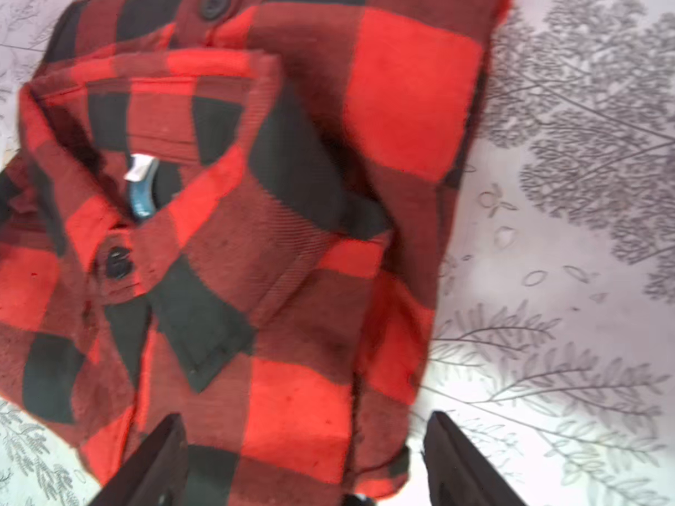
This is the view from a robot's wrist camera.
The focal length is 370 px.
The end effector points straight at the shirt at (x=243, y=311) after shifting two centimetres to the left and one centimetre up.
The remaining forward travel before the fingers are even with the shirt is four centimetres.
